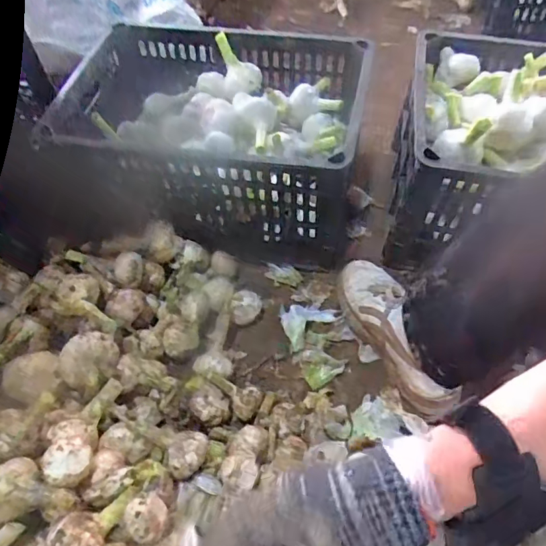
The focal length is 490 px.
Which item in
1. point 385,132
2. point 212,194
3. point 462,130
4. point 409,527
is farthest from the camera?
point 385,132

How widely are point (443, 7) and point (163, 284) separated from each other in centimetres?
84.6

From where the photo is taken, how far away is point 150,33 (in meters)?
0.79

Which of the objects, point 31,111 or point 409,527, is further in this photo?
point 31,111

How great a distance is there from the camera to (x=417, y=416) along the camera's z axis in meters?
0.59

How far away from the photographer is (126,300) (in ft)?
2.17

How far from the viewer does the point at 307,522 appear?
0.848ft

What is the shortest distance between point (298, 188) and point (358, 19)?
2.166 feet

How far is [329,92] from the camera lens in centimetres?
80.3

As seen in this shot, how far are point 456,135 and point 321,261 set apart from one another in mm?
266

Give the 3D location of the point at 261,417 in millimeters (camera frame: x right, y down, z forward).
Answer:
(-14, 189, 633)

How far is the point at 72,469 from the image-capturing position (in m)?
0.48

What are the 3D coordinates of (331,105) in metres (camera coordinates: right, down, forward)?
(0.091, -0.261, 0.760)

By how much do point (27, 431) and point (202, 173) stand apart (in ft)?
1.23

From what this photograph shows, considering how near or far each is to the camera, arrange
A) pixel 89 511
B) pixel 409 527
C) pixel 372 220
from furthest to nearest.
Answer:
pixel 372 220 > pixel 89 511 > pixel 409 527

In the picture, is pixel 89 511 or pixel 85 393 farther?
pixel 85 393

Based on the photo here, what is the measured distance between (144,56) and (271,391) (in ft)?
1.98

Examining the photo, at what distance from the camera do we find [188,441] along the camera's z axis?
1.866 feet

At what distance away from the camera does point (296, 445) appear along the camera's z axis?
58.6 cm

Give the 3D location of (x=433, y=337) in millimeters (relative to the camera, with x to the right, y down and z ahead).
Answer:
(187, 75, 566)

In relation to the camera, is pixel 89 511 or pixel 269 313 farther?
pixel 269 313

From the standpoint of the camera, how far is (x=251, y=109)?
71.2 centimetres

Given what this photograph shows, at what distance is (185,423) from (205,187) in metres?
0.32
